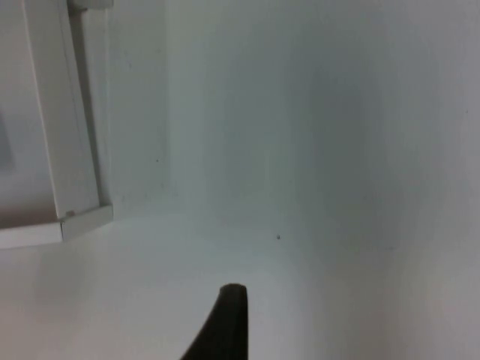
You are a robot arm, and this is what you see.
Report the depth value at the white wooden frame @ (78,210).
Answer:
roughly 0.287 meters
